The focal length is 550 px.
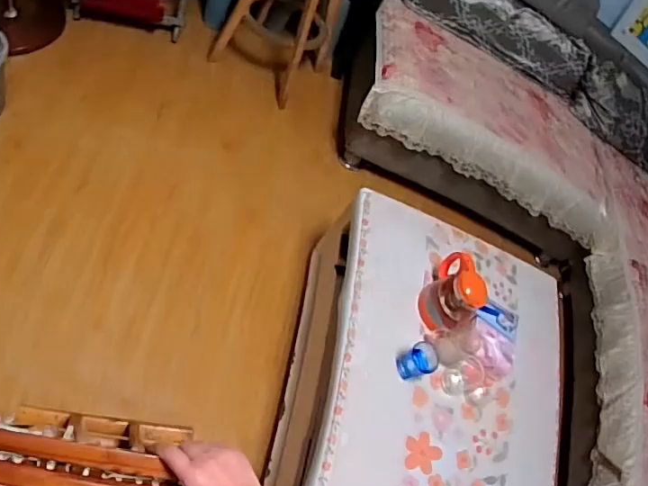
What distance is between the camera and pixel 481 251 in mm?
1507

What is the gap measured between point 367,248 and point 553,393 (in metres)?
0.656

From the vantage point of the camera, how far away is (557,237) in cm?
206.8

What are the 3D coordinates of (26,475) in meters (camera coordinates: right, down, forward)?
(-0.308, 0.252, 0.489)

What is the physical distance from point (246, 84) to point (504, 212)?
40.41 inches

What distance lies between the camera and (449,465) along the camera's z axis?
45.64 inches

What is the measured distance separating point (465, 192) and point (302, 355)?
838 mm

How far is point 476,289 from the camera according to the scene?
1229 mm

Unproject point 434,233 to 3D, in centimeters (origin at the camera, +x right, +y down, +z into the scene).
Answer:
(29.7, -2.9, 144.4)

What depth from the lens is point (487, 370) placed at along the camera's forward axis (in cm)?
128.3

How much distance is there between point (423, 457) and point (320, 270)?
670 mm

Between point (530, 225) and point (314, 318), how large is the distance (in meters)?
0.991

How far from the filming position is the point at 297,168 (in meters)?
1.904

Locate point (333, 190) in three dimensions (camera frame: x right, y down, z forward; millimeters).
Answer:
(39, -181, 1925)

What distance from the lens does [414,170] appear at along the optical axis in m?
1.857

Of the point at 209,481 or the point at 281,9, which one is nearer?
the point at 209,481

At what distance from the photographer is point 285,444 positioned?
52.27 inches

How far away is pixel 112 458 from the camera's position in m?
0.538

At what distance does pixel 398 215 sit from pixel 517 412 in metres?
0.576
